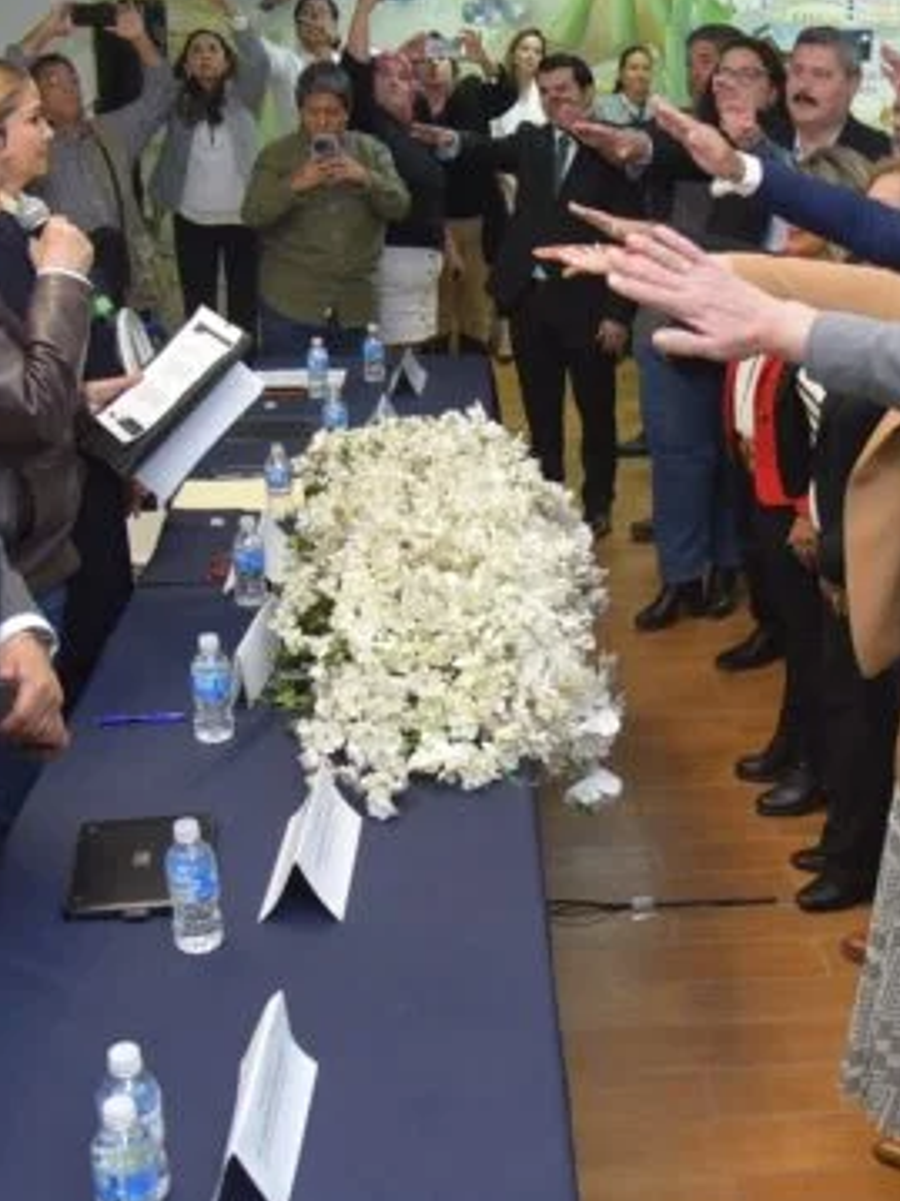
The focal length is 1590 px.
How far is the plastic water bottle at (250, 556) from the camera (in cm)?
291.4
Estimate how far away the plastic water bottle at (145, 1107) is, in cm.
141.0
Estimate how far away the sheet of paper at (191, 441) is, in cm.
299.4
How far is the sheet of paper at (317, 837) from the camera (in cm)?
193.0
